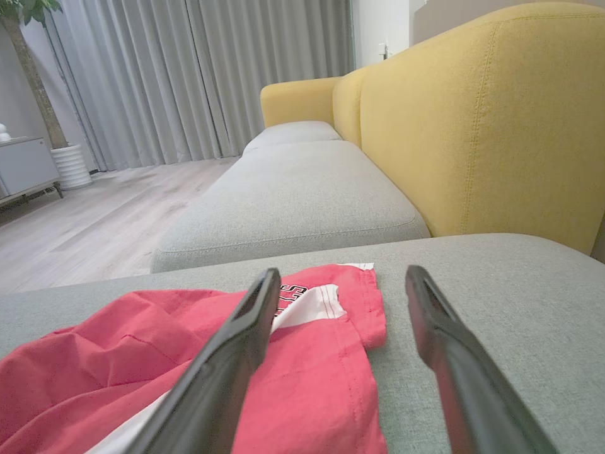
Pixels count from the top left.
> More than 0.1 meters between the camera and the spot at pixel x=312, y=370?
yep
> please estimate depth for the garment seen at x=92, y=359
Approximately 0.21 meters.
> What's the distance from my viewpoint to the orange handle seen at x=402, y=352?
I can't find the orange handle in this picture.
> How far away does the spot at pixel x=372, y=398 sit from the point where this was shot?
It's 0.18 meters away.
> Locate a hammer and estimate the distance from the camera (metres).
I can't spot any hammer.
